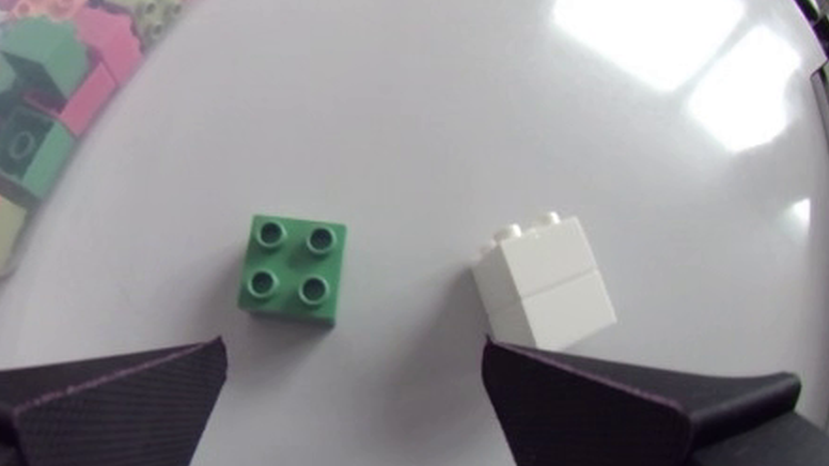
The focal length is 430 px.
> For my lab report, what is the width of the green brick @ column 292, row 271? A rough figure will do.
3 centimetres
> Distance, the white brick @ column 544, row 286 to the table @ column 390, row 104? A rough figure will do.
10 centimetres
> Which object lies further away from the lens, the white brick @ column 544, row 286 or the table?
The table
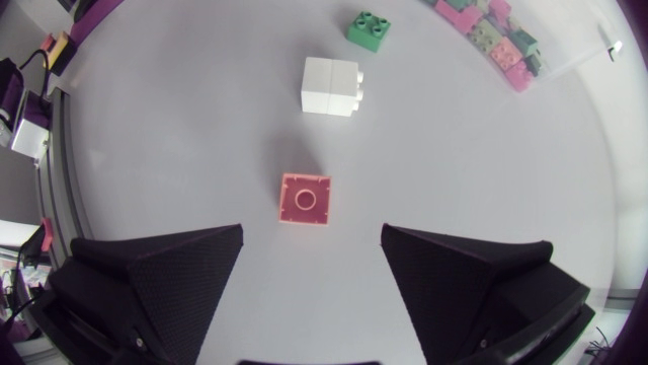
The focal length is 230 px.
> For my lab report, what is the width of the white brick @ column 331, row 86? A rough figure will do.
4 centimetres
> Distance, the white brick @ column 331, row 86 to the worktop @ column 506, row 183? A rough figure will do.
19 centimetres
